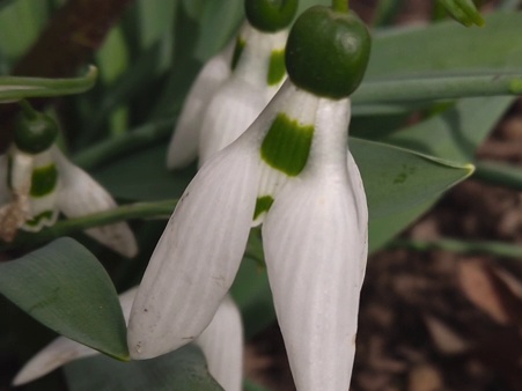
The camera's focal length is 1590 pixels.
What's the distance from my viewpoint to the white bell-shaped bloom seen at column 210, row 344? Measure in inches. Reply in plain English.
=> The range from the camera to the white bell-shaped bloom seen at column 210, row 344 is 6.7 in.
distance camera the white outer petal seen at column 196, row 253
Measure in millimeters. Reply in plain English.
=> The z-distance from the camera to the white outer petal seen at column 196, row 253 is 139 mm.
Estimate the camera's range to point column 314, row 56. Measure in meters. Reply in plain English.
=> The z-distance from the camera to point column 314, row 56 is 0.140 m.
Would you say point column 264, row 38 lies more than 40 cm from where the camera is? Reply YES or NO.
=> NO
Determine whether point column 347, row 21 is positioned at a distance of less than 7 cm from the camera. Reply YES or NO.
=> NO
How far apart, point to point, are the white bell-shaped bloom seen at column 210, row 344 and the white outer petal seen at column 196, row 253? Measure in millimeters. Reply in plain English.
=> Measured point to point, the white bell-shaped bloom seen at column 210, row 344 and the white outer petal seen at column 196, row 253 are 33 mm apart.
